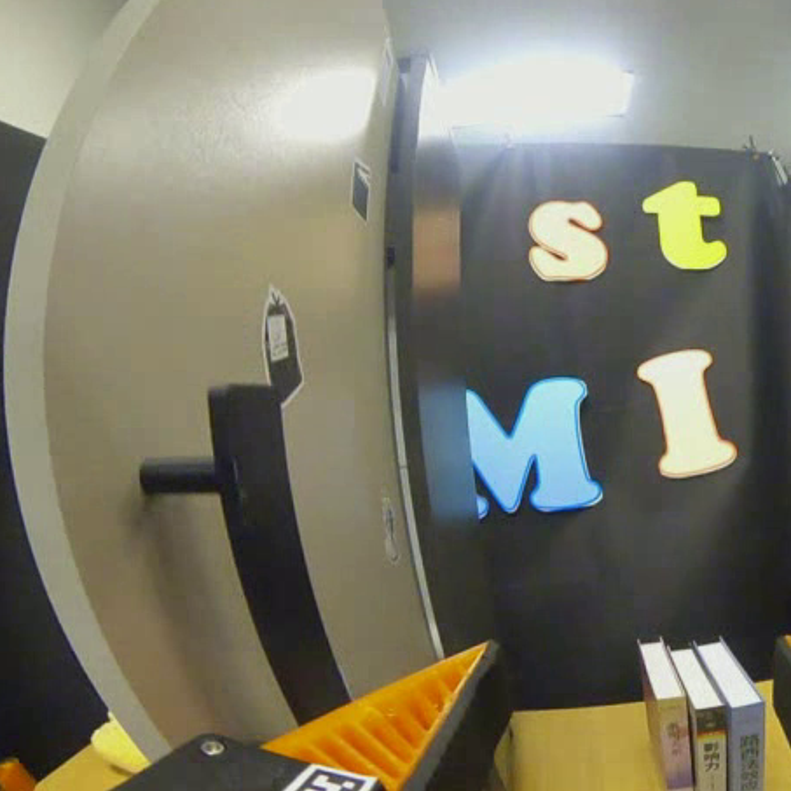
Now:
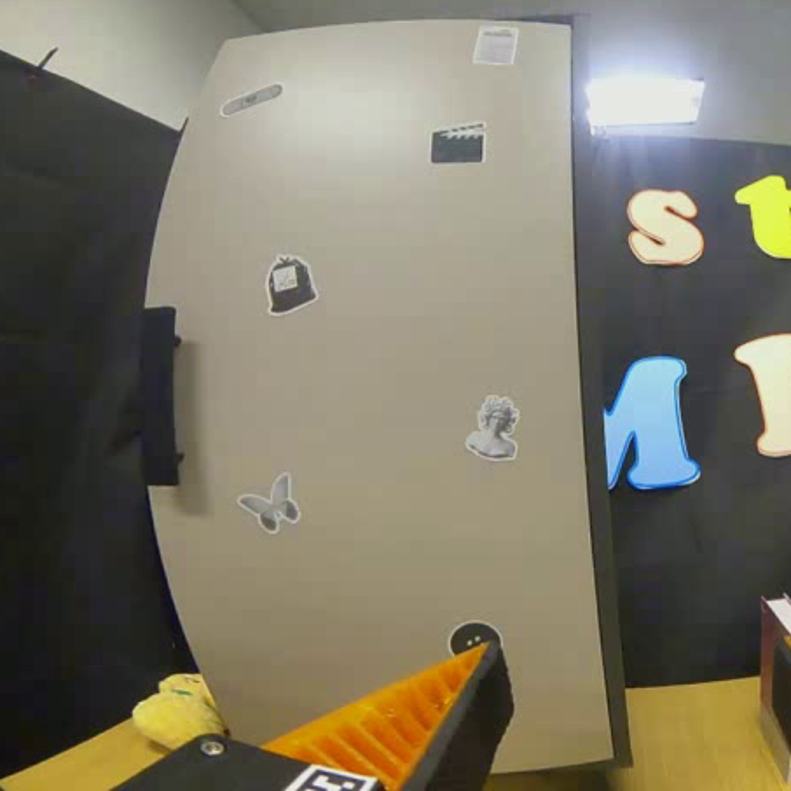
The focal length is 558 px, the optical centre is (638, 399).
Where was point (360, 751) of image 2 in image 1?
on the gripper
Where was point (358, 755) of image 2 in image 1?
on the gripper
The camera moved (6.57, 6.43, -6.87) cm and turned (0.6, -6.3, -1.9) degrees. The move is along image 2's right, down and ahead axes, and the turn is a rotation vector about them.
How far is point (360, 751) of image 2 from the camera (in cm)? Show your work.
In image 1: it moves with the camera, so can't triangulate
Depth ≈ 7.7 cm
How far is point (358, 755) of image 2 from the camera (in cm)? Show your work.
In image 1: it moves with the camera, so can't triangulate
Depth ≈ 7.5 cm
